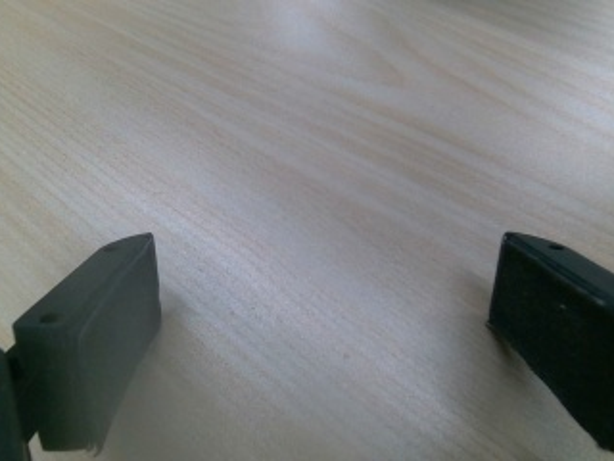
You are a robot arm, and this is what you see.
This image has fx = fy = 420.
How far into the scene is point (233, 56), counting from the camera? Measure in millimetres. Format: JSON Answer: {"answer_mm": 146}
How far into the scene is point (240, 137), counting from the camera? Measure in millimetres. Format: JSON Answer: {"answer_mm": 129}
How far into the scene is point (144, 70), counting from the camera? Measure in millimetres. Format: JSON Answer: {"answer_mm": 142}
